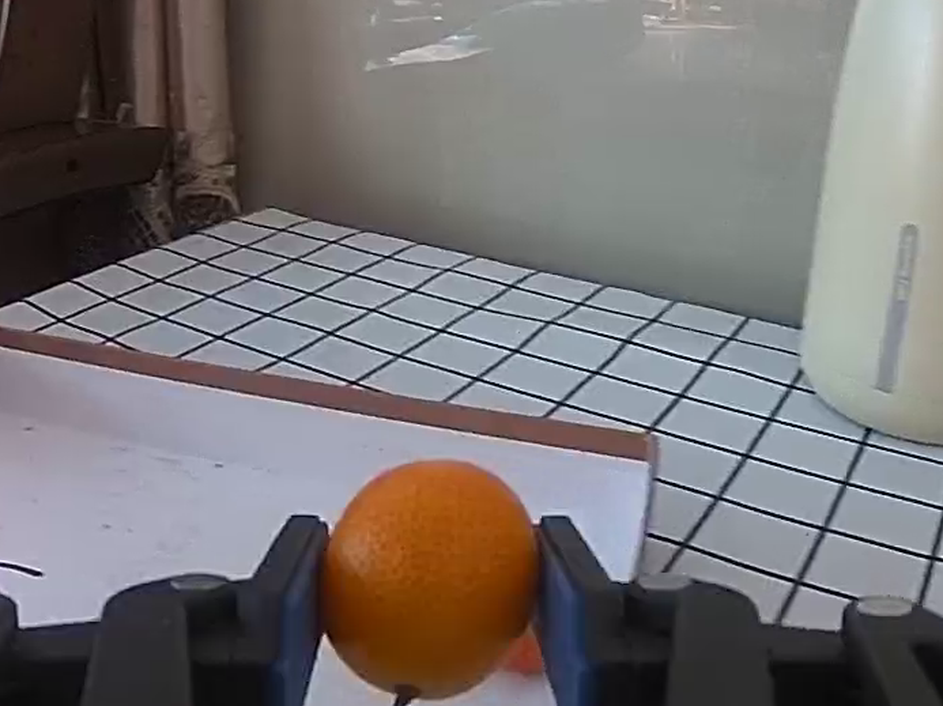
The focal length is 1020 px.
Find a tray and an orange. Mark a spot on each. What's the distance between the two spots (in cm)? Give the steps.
Tray: pixel (87, 465), depth ≈ 42.5 cm
Orange: pixel (427, 581), depth ≈ 12.4 cm
Offset in the image plane ≈ 15.3 cm
Depth offset = 42.5 - 12.4 = 30.1 cm
Total distance = √(offset in the image plane² + depth offset²) = √(15.3² + 30.1²) = 33.8 cm
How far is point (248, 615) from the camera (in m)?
0.097
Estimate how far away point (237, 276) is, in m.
0.658
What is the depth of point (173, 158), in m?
0.813
